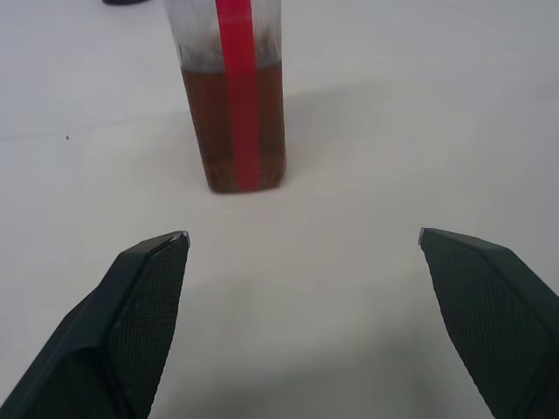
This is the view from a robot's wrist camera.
- depth reading for the spot at pixel column 308, row 180: 7.8 in
- true distance the spot at pixel column 271, row 143 to the drink at column 231, row 122: 0.9 in
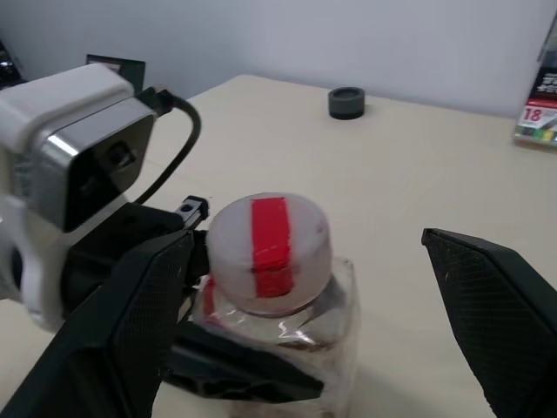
- depth reading for the white cap at column 269, row 248: 3.6 in
- true distance the spot at pixel column 276, row 228 to the white cap at column 269, row 248: 0.3 in
